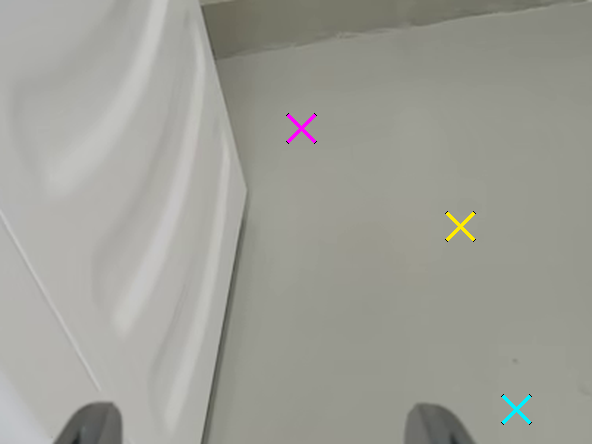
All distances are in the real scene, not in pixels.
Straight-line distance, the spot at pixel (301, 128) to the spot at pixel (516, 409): 48 cm.
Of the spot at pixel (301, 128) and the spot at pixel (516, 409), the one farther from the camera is the spot at pixel (301, 128).
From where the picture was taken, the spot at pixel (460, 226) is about 70 cm away.
